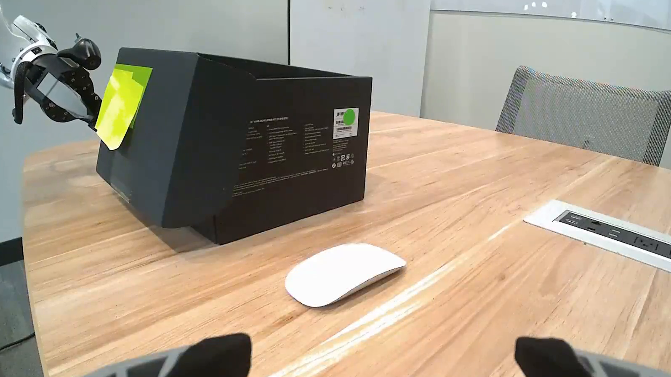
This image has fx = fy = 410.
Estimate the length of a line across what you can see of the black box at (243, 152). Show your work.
Real size ≈ 27.1 cm
Edges: (125, 136), (365, 169)
Size in pixels = sqrt((365 - 125)^2 + (169 - 136)^2) = 242 px
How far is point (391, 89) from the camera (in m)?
2.702
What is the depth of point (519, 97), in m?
1.154
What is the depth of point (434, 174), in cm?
66.9
